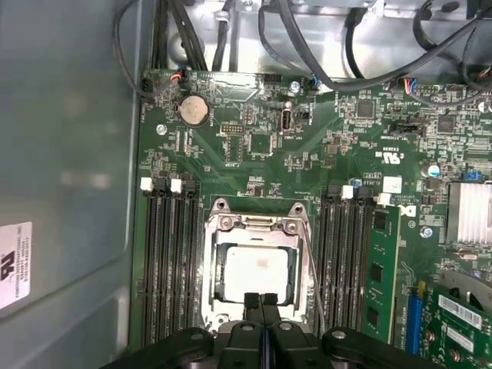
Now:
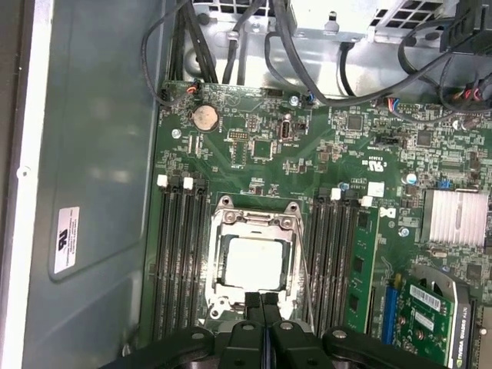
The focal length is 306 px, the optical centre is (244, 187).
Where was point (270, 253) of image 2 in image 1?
[273, 262]
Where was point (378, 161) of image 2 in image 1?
[394, 152]
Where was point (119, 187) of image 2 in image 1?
[92, 194]
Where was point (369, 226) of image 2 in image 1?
[388, 228]
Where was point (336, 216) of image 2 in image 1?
[348, 217]
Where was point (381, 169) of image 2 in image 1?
[398, 161]
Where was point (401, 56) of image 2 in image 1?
[417, 29]
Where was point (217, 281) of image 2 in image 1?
[215, 297]
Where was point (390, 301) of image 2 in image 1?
[414, 313]
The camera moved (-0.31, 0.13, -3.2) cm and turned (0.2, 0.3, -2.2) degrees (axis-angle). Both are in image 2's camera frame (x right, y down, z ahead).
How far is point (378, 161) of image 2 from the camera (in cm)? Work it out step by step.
In image 1: (394, 152)
Lens distortion: small
With the camera's turn undone = (394, 152) rotated by (-0.2, -0.3, 2.2) degrees = (393, 159)
Disparity in x = 393 - 378 = 15 px
Pixels from centre = 393 - 244 = 149 px
Depth = (focal length × move right - pixels from centre × move ahead) / disparity = (306 × (-0.31) - 149 × (-3.2)) / 15 = (-94.86 - (-476.8)) / 15 = 381.94 / 15 = 25.5 cm
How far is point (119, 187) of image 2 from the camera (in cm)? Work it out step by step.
In image 1: (92, 194)
Lens distortion: small
With the camera's turn undone = (92, 194) rotated by (-0.2, -0.3, 2.2) degrees = (90, 189)
Disparity in x = 90 - 119 = -29 px
Pixels from centre = 90 - 244 = -154 px
Depth = (focal length × move right - pixels from centre × move ahead) / disparity = (306 × (-0.31) - (-154) × (-3.2)) / (-29) = (-94.86 - 492.8) / (-29) = -587.66 / (-29) = 20.3 cm
